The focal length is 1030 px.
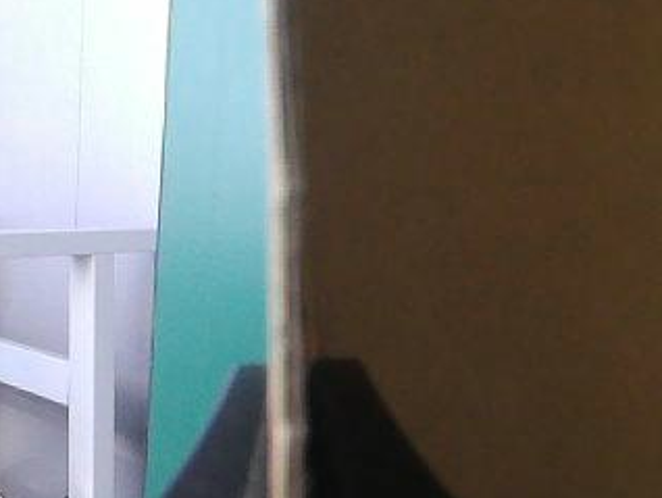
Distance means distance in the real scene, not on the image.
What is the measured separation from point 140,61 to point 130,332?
571 mm

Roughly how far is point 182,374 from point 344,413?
0.474 meters

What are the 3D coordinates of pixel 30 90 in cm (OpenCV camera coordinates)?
(-75.8, -39.9, 254.8)

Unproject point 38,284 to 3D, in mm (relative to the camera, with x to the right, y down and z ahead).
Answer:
(-730, 88, 2559)

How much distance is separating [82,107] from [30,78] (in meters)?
0.290

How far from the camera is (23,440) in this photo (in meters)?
2.643

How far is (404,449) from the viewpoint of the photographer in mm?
96

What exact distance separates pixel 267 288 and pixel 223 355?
2.07 inches

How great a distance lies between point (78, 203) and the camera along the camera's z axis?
2.373 m

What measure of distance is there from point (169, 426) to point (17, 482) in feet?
7.447

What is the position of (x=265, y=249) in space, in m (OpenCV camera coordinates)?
(-0.032, 0.000, 0.508)

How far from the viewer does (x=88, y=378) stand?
2.044 metres

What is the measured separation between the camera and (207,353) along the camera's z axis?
54.8cm

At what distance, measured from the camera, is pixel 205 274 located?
54.7 centimetres

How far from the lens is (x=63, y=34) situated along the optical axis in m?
2.410

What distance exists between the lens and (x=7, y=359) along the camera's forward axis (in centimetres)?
255.0

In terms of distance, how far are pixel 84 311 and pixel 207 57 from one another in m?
1.589

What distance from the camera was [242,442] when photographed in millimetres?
98
